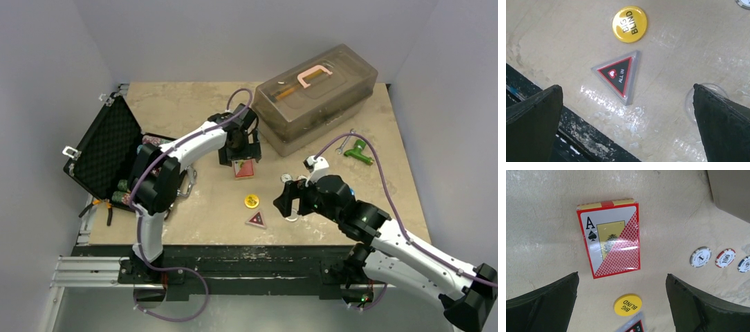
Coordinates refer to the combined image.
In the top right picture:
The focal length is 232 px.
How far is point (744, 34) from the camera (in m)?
0.253
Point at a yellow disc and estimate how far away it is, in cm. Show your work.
Pixel: (629, 24)
Endpoints: (630, 6), (630, 43)
Size in the image = 43 - 6 = 37 px
True size ≈ 5.0 cm
Distance = focal length × true size / size in the image = 232 × 5.0 / 37 = 31.4 cm
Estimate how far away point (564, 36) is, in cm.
35.4
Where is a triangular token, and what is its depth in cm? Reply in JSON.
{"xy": [618, 74], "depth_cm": 29.9}
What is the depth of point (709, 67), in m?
0.264
